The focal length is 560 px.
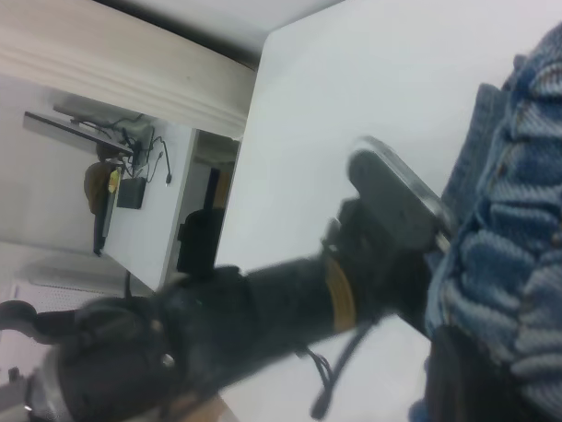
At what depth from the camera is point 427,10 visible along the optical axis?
1.951 feet

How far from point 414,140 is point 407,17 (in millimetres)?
152

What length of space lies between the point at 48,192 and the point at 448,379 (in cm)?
293.9

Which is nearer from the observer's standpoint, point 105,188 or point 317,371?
point 317,371

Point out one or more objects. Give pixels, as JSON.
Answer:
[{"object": "gathered waistband", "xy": [530, 255]}]

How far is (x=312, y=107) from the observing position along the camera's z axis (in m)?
0.779

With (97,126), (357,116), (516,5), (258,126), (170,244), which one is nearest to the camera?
(516,5)

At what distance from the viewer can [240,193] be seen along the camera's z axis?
3.113ft

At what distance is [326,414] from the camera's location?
609 mm

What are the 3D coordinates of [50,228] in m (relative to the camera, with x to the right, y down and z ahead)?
(-1.159, 0.086, 2.825)

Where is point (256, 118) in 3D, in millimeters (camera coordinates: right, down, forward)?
(-41, -157, 952)

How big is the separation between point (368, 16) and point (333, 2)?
0.131 metres

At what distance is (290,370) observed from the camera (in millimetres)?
693

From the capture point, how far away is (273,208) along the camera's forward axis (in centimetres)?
82.6

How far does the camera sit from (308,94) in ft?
2.622

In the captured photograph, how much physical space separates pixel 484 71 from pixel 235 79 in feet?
2.077

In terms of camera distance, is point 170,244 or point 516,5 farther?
point 170,244

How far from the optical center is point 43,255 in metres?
2.829
